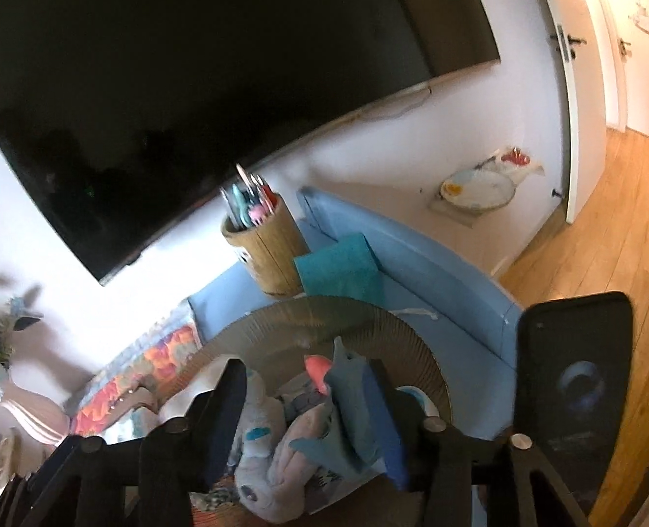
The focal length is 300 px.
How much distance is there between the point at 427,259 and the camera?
0.280 m

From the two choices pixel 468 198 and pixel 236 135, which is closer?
pixel 236 135

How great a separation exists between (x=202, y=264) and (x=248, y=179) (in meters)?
0.218

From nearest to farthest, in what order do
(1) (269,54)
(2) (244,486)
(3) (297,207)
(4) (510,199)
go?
(2) (244,486) < (1) (269,54) < (3) (297,207) < (4) (510,199)

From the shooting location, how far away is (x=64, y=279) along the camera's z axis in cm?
37.7

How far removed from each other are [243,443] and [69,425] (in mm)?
505

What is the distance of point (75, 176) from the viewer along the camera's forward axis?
0.265 m

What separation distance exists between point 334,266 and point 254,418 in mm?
222

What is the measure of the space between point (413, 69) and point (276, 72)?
0.259m

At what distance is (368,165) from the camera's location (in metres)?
0.606

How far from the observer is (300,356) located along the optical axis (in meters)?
0.304

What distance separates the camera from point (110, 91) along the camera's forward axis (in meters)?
0.247

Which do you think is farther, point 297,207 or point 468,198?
point 468,198

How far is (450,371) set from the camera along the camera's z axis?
0.847 feet

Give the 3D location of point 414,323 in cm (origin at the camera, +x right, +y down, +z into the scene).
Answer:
(9.8, 6.4, 31.5)

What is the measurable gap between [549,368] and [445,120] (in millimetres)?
704

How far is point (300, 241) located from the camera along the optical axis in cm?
40.8

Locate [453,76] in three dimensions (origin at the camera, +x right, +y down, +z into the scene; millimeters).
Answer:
(267, -385, 491)

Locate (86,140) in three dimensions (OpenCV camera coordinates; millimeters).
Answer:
(-277, -156, 256)

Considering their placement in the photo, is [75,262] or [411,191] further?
[411,191]

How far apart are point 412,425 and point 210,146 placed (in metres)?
0.373

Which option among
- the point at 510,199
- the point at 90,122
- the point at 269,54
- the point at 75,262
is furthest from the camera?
the point at 510,199

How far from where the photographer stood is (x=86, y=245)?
1.002 ft
